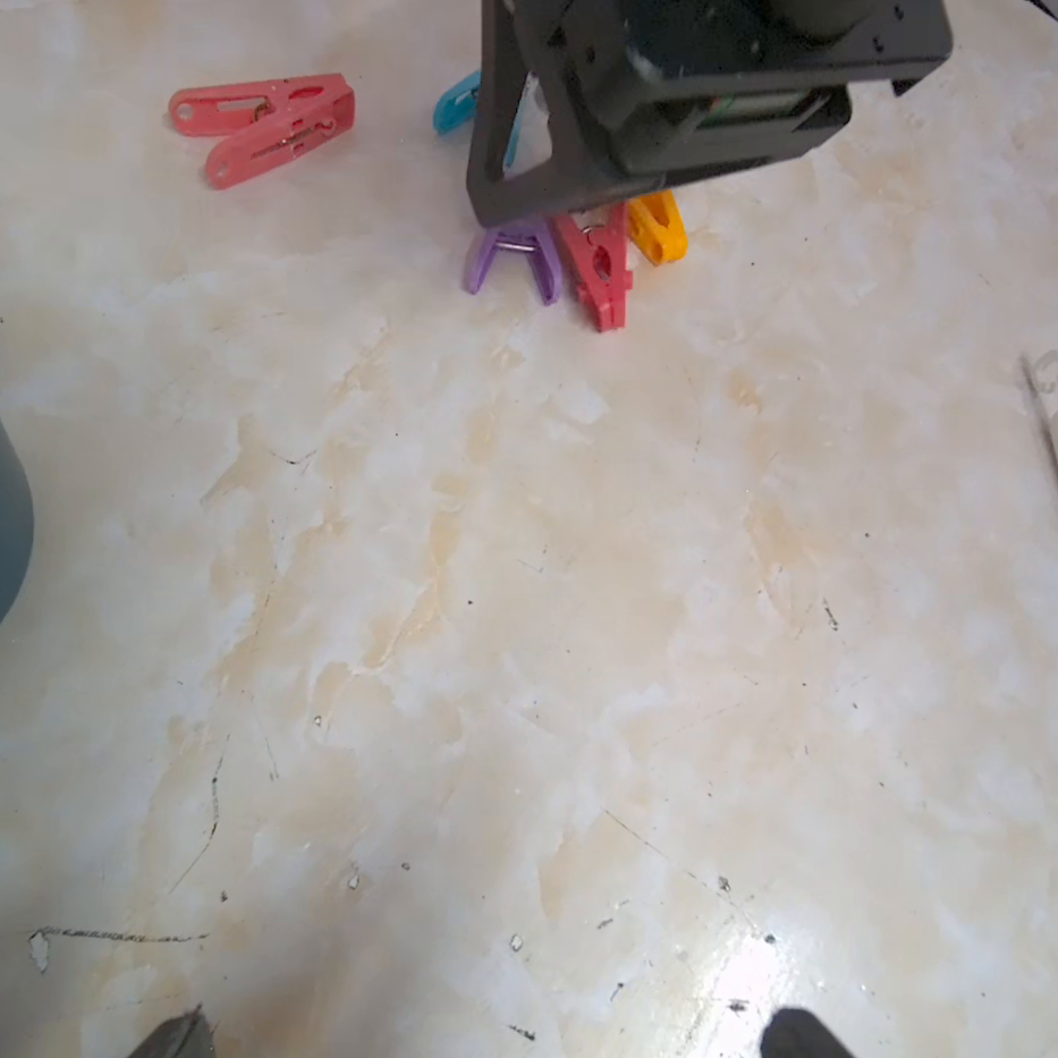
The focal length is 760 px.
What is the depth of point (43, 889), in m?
0.162
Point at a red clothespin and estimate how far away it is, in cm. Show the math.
Pixel: (276, 119)
Endpoints: (259, 82), (268, 169)
Span in the image = sqrt((268 - 259)^2 + (169 - 82)^2) = 87 px
Physical span ≈ 2.7 cm
Depth = focal length * physical span / span in the image = 760 * 2.7 / 87 = 23.6 cm
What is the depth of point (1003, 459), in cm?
25.9
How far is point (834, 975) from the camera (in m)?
0.187
